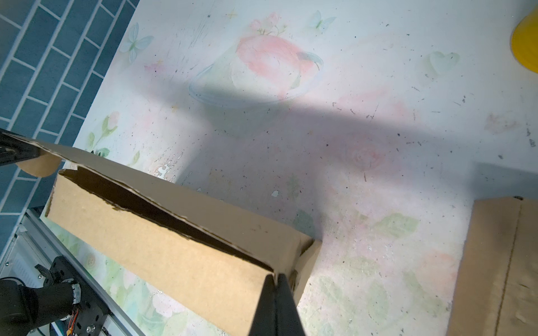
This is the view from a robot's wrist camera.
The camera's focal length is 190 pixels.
Q1. to reach the cardboard at <496, 293> the gripper should move how much each direction in its frame
Give it in mm. Use signs: + is left and up and forward.
A1. [-200, -75, 42]

